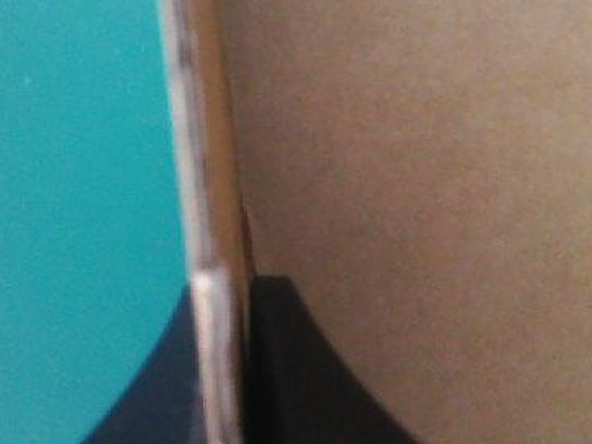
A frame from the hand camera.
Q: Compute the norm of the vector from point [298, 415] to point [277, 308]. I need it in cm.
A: 2.5 centimeters
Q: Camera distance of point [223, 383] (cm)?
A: 9.5 centimeters
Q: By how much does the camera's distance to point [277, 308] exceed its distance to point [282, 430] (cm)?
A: 2.5 centimeters
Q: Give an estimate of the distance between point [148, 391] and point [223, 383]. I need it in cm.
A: 1.0 centimeters
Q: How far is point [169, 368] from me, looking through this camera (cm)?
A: 9.2 centimeters
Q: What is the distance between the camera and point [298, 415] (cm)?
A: 8.4 centimeters
